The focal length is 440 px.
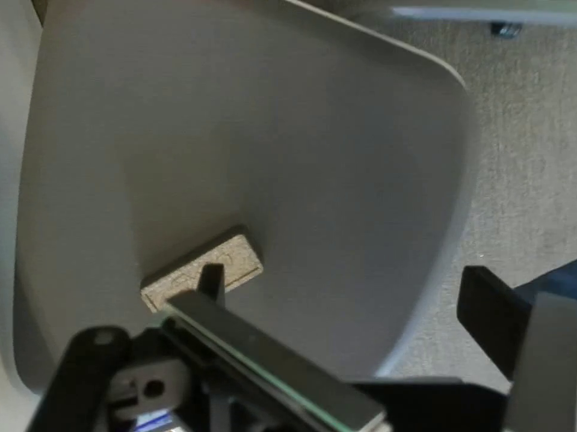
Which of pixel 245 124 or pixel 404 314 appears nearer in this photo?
pixel 245 124

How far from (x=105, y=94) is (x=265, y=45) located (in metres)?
0.156

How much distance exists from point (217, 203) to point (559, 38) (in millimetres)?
1085

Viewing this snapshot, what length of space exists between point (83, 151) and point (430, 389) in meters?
0.412

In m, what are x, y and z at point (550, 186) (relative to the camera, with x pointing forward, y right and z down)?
(1.255, 0.713, -0.080)

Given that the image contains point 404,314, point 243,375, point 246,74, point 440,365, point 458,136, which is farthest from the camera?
point 440,365

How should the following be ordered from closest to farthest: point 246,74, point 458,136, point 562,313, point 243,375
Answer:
point 243,375 → point 562,313 → point 246,74 → point 458,136

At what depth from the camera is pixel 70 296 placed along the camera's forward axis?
0.472 meters

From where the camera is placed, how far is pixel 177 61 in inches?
15.81

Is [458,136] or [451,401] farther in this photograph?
[458,136]

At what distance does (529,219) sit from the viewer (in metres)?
1.280

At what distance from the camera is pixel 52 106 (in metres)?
0.404

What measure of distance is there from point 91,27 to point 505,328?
0.399 m

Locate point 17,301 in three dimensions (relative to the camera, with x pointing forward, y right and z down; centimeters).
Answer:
(47.6, -30.3, 9.6)

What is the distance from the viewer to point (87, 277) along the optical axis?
1.529 ft

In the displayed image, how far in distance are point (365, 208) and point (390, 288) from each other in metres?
0.103

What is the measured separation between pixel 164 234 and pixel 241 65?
18.8cm

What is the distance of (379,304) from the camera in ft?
1.684

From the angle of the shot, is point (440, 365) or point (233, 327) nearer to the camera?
point (233, 327)

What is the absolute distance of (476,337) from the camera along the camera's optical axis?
15.5 cm

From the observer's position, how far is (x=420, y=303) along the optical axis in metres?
0.521

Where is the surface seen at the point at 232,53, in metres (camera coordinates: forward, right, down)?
(0.405, -0.052, -0.150)

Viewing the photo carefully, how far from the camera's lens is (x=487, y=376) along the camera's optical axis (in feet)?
4.540
